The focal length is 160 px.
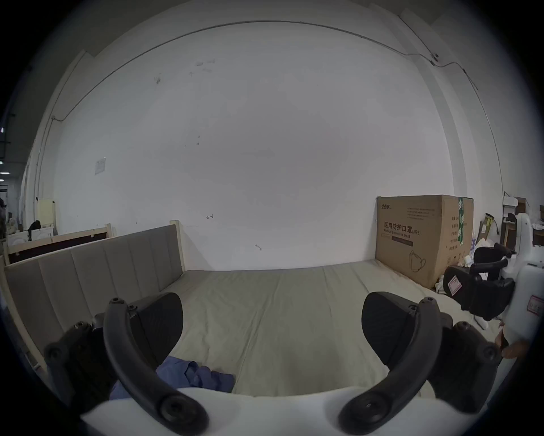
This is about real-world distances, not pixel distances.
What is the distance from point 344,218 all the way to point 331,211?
115mm

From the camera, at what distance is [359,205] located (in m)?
1.077

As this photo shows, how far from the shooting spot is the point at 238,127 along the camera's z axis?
1013 millimetres

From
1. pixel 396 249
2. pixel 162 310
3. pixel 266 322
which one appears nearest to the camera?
pixel 162 310

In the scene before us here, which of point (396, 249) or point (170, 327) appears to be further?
point (396, 249)

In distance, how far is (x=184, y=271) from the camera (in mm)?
1052

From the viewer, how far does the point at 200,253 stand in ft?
3.553

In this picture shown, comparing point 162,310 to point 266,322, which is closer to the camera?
point 162,310

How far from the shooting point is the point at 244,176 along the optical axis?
3.431 feet

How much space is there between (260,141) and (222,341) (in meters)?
1.123

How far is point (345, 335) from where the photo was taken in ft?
1.372

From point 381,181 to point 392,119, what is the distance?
64.5 cm

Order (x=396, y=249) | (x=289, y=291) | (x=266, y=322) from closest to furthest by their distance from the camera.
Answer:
(x=266, y=322)
(x=289, y=291)
(x=396, y=249)

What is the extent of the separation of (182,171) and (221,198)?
382 millimetres

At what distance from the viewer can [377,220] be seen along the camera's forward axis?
1.095 meters

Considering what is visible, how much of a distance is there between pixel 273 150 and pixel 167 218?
926 mm

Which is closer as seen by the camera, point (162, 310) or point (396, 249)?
point (162, 310)

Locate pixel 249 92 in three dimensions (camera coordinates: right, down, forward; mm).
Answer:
(-178, -964, 984)

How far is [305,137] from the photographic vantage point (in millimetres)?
1024

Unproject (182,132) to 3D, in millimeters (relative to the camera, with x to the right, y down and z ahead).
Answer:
(-693, -669, 1005)

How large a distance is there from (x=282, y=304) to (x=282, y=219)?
56.4 cm

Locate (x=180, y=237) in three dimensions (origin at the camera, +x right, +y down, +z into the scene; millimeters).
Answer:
(-680, 135, 1068)

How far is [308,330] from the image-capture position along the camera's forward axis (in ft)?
1.555
